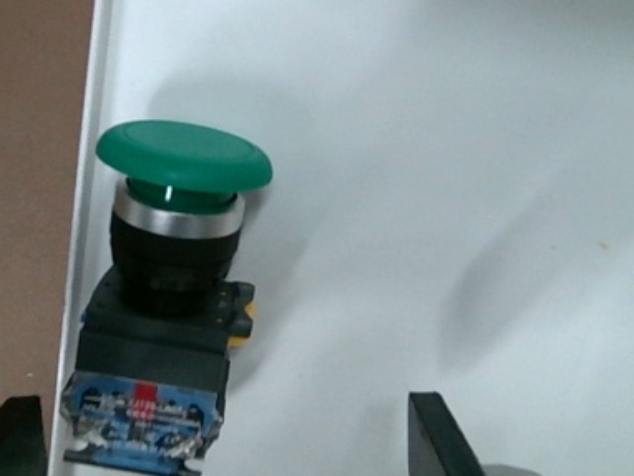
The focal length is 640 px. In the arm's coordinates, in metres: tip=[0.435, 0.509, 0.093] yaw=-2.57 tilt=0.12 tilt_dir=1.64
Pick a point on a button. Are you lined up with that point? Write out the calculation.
Button: at (166, 281)
Going straight down, the gripper lands at: (231, 380)
Error right in the image ≈ -0.018 m
Error up in the image ≈ 0.025 m
Image right, in the arm's axes = (cos(yaw), sin(yaw)) = (cos(-2.57), sin(-2.57)) = (-0.841, -0.541)
Image up, in the arm's axes = (-sin(yaw), cos(yaw)) = (0.541, -0.841)
Move = error right × image right + error up × image up = -0.018 × (-0.841, -0.541) + 0.025 × (0.541, -0.841) = (0.029, -0.011) m
Goal = tip + move = (0.435, 0.509) + (0.029, -0.011) = (0.464, 0.498) m
Distance to move = √(0.029² + (-0.011)²) = 0.031 m
Lined up (within 0.02 m)? 0.031 ≥ 0.02, so no
